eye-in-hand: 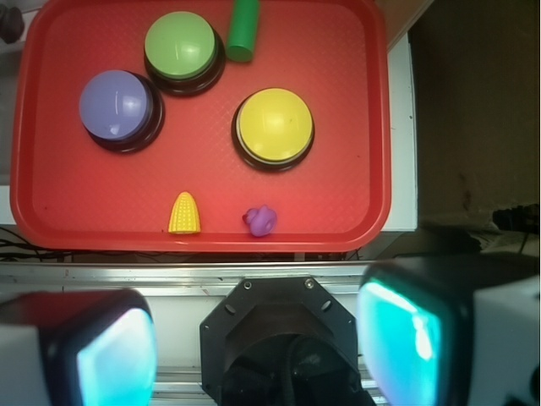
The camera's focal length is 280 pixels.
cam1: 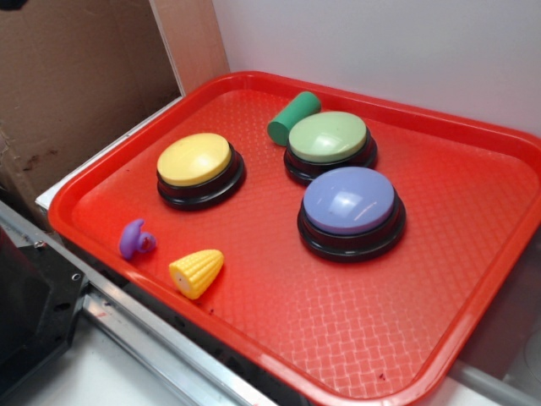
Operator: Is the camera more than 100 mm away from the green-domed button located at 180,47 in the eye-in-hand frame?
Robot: yep
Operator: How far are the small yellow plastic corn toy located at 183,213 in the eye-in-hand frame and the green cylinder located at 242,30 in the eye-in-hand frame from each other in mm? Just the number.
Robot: 198
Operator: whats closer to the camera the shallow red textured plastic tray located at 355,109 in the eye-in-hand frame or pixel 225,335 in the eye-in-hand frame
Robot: pixel 225,335 in the eye-in-hand frame
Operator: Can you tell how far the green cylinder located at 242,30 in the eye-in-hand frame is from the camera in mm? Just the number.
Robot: 280
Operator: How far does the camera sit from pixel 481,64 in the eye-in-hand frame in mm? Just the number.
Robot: 292
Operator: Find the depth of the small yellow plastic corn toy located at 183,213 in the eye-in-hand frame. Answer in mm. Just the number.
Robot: 274
